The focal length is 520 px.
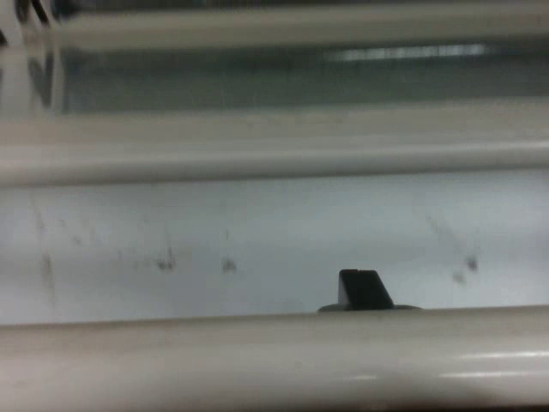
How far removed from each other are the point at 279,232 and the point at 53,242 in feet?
0.414

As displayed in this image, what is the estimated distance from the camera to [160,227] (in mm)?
296

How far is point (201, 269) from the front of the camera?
284 mm

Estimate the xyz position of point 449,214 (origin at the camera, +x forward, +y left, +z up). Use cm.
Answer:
(29.7, -9.9, -0.5)

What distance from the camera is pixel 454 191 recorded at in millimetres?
303

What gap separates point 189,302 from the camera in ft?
0.907

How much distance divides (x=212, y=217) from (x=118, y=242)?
5.4cm

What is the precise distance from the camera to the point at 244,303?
27.6cm

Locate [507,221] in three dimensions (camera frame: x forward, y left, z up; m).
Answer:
(0.294, -0.131, -0.009)

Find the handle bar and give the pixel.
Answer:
[274, 360]

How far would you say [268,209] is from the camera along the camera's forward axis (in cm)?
30.0

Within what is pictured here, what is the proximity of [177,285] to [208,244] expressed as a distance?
2.8 cm

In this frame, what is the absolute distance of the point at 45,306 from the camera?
0.907 ft

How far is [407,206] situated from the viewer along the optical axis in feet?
0.983

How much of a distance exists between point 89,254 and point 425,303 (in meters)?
0.184
